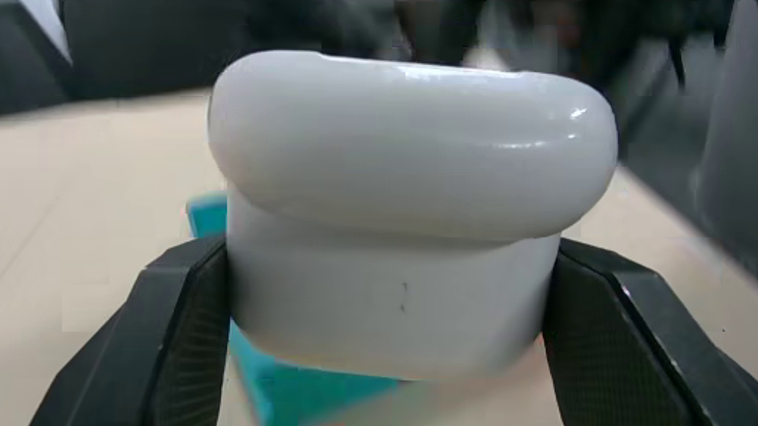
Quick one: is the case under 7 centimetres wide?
Yes
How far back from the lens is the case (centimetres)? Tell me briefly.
7.7 centimetres or so.
